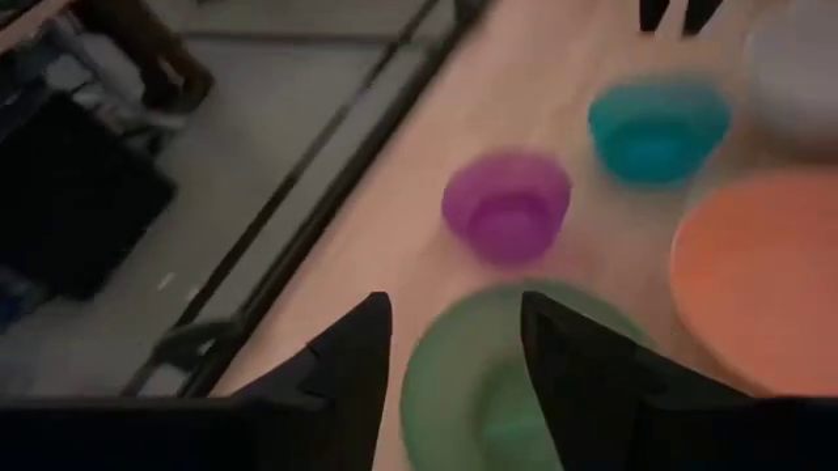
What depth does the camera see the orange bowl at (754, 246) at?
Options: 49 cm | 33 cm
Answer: 33 cm
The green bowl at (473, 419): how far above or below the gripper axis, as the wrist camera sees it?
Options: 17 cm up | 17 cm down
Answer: 17 cm down
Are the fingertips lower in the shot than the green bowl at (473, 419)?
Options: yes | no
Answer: no
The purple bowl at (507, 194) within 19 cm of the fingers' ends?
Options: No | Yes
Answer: No
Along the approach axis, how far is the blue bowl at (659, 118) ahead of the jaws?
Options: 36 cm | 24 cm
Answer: 36 cm
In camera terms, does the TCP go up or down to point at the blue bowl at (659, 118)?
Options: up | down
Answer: up
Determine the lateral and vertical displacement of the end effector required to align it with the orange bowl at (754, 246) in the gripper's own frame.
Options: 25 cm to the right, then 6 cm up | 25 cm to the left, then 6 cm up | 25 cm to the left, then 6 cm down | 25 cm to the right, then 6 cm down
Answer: 25 cm to the right, then 6 cm down
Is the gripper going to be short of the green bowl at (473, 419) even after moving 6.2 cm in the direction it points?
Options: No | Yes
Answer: Yes
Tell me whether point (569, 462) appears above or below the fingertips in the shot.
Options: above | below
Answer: below
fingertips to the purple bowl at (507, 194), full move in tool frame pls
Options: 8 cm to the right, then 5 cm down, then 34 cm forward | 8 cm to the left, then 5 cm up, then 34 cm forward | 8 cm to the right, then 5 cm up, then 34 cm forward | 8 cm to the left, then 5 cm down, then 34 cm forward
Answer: 8 cm to the right, then 5 cm down, then 34 cm forward
